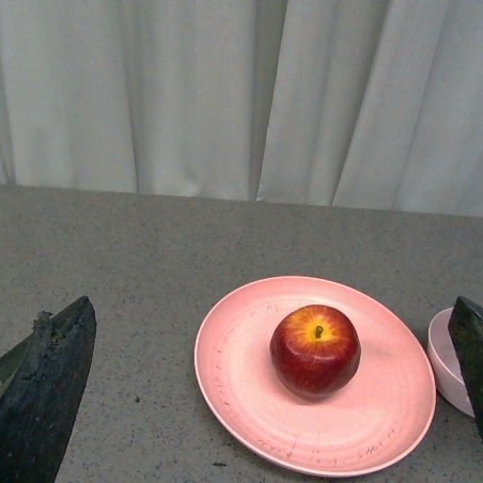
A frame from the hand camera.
The apple at (313,343) has a width of 78 mm.
The plate at (352,434) is roughly 221 mm across.
